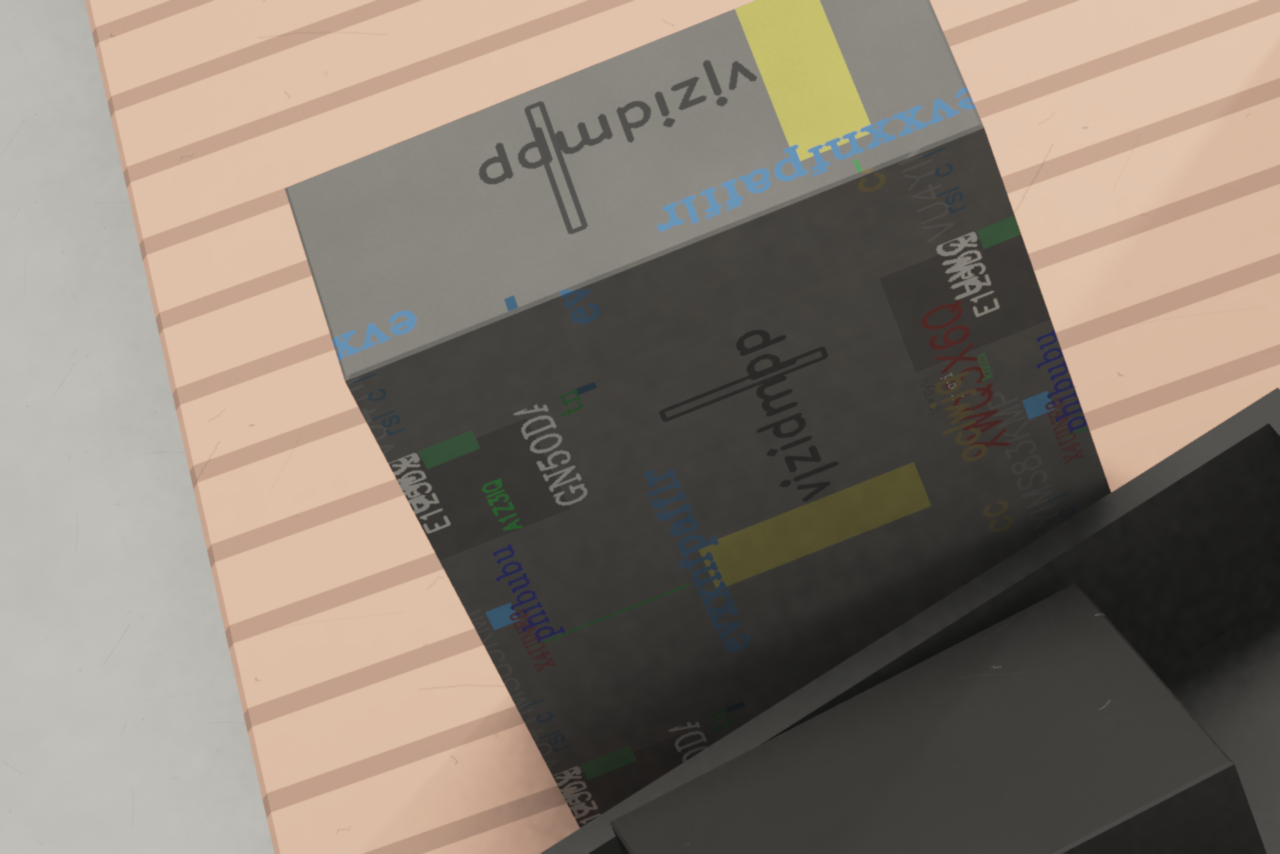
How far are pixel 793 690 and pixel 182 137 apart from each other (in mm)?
327

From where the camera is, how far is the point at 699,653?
1.438m

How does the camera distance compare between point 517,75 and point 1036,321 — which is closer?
point 1036,321

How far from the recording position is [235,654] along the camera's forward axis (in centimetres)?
156.3

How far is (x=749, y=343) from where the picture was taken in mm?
1349

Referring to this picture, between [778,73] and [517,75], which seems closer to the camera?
[778,73]

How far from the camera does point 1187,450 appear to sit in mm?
1423

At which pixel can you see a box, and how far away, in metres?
[702,369], 1.352 metres

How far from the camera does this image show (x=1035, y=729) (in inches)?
53.82

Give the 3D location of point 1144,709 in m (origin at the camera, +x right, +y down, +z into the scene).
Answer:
(0.124, 0.070, 1.359)

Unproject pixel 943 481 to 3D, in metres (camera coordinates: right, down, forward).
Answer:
(0.078, 0.014, 1.411)

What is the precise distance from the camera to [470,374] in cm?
133.0

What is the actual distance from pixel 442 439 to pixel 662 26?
34.0 centimetres

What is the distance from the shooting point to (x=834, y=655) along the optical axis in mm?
1454

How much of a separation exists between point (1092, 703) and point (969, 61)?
0.306m

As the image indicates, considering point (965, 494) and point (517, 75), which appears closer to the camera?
point (965, 494)

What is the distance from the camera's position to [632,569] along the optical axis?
140.4 centimetres

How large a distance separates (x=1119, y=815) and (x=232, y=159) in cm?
45.4
